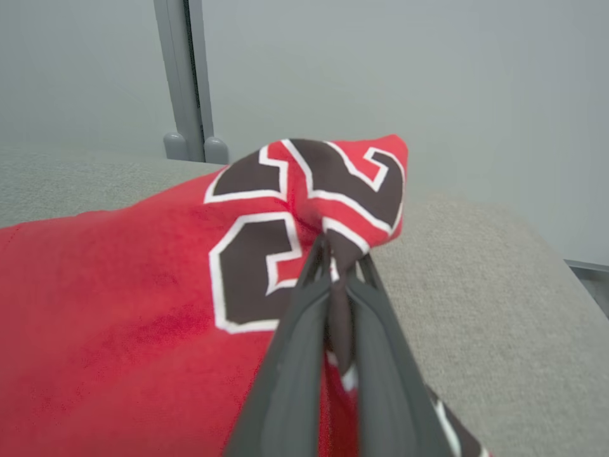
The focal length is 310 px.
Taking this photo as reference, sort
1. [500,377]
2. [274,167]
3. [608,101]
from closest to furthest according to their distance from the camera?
1. [274,167]
2. [500,377]
3. [608,101]

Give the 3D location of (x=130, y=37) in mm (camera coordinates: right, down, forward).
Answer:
(-253, -279, 468)

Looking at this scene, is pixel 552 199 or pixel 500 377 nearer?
pixel 500 377

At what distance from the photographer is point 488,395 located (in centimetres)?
15.1

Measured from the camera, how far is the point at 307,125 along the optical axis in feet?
1.742

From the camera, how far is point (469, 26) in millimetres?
401

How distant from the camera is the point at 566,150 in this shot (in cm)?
49.7

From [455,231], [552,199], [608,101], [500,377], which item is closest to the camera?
[500,377]

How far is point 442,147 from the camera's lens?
0.527 m

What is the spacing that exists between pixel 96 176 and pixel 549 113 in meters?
0.628

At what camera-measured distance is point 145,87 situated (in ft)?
1.695

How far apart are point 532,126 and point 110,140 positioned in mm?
743

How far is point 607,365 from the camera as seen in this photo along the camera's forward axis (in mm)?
171

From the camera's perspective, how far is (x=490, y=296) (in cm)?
20.2

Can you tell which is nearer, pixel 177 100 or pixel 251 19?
pixel 251 19

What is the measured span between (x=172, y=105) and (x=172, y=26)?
0.118 meters

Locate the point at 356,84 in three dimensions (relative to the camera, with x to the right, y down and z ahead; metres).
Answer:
(0.082, -0.228, 0.474)

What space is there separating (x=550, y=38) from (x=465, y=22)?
13.1 cm

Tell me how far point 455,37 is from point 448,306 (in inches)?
16.31

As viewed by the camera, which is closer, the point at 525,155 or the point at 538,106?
the point at 538,106

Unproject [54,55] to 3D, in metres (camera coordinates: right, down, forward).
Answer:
(-0.379, -0.263, 0.493)

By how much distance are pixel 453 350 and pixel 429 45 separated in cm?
43.6

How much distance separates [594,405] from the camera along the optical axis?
151 millimetres
